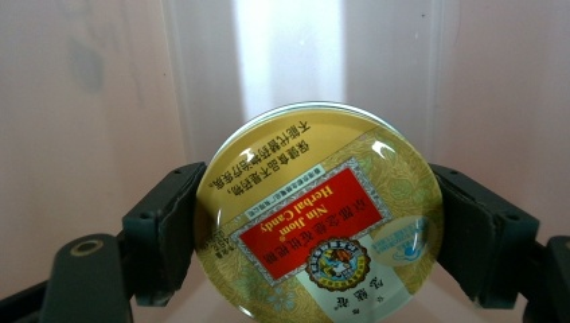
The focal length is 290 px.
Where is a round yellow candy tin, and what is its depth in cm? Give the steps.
Location: (319, 224)
Endpoints: (196, 211), (441, 211)
Span in pixels = 441 − 196 = 245 px
Real span ≈ 5.9 cm
Distance from the camera = focal length × real span / span in pixels = 290 × 5.9 / 245 = 7.0 cm
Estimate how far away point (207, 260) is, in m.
0.072
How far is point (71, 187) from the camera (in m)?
0.181
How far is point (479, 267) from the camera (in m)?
0.064
